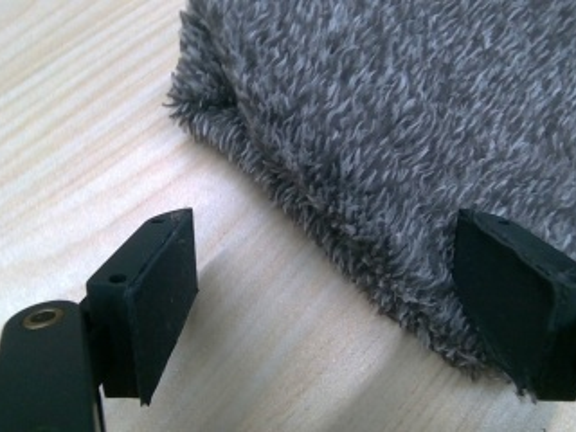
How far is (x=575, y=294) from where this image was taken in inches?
2.41

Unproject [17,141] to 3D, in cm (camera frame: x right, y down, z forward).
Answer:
(-9.0, -2.5, 12.9)

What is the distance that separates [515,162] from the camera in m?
0.099

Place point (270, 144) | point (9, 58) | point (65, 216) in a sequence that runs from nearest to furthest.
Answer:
point (270, 144)
point (65, 216)
point (9, 58)

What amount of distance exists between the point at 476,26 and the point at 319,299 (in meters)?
0.091

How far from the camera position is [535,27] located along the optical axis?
0.117 m

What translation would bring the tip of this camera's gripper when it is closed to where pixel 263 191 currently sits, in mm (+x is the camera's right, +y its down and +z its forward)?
(-18, -15, 7)

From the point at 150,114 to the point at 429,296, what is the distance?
0.105 m

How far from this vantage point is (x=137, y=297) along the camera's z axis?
0.211 feet

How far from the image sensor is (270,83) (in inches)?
3.67

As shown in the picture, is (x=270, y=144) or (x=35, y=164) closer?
(x=270, y=144)

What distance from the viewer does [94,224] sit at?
0.383 ft

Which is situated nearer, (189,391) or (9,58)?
(189,391)

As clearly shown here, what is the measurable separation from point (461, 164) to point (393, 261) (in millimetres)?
32

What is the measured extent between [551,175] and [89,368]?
0.109 metres

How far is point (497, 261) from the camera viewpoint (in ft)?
0.249

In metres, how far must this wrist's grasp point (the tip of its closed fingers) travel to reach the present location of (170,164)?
0.055

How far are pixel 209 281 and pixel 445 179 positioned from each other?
2.68 inches

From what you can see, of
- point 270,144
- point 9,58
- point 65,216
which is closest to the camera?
point 270,144

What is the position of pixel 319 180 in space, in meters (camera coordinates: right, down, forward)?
(0.007, -0.008, 0.091)

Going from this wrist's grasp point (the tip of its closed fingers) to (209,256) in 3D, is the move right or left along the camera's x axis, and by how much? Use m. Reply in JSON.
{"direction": "left", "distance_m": 0.033}

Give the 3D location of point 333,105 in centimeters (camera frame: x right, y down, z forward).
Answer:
(1.2, -2.8, 9.9)

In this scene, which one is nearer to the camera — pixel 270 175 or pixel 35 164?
pixel 270 175

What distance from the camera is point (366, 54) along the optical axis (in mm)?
99

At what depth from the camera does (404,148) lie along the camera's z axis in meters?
0.096

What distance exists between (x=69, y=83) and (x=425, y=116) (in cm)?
12.2

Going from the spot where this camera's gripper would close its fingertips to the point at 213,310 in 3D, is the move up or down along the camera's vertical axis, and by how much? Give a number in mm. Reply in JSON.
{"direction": "down", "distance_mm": 18}
